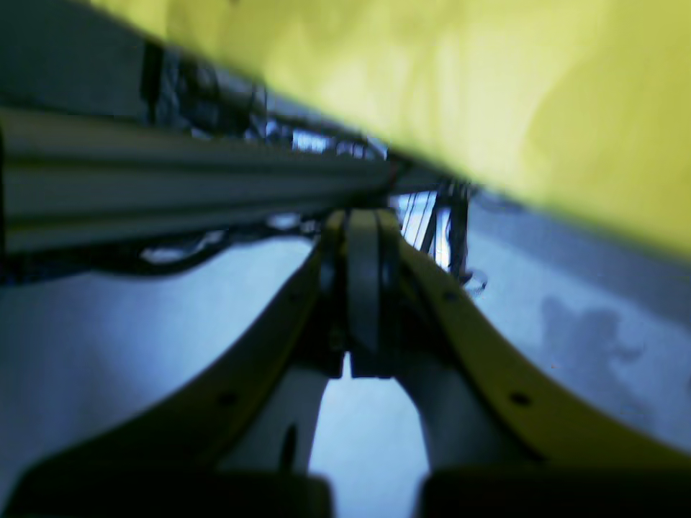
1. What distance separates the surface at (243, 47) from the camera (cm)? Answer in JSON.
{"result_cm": 24.9}
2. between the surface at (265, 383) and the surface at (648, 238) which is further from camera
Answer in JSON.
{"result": "surface at (648, 238)"}
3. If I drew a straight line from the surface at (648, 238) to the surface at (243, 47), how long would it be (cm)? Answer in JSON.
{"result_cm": 24.9}
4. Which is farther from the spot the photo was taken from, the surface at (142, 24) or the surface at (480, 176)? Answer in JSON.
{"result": "surface at (142, 24)"}
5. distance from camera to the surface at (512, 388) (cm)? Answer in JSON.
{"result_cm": 5.9}
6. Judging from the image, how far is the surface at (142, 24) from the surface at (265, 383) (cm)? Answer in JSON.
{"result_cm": 31.1}
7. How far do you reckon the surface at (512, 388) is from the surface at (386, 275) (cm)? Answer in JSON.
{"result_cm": 4.0}
